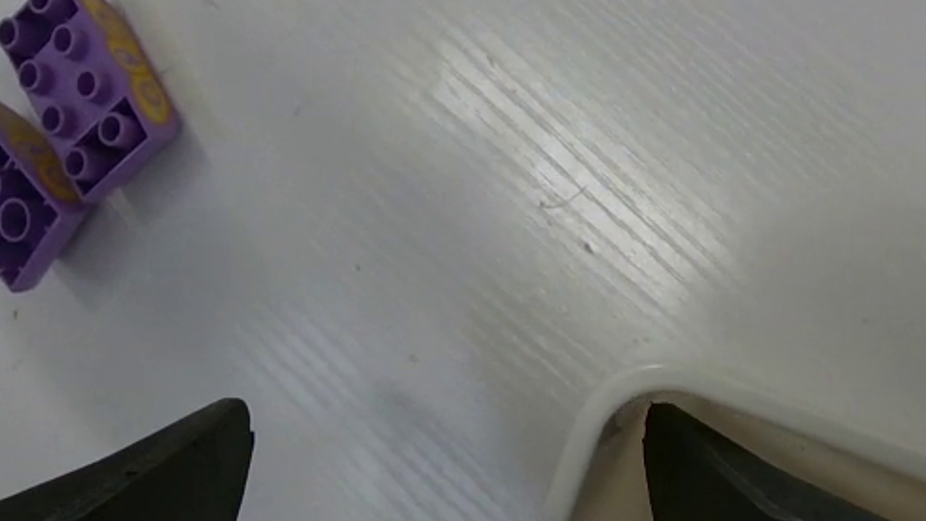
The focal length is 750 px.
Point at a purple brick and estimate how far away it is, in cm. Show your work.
Position in the image: (91, 86)
Edges: (34, 108), (142, 50)
Size in the image = √((142 − 34)² + (108 − 50)²) = 123 px
Real size ≈ 3.6 cm
Depth = focal length × real size / size in the image = 750 × 3.6 / 123 = 22.0 cm
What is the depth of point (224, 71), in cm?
21.8
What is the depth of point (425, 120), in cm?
19.7
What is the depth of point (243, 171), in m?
0.217
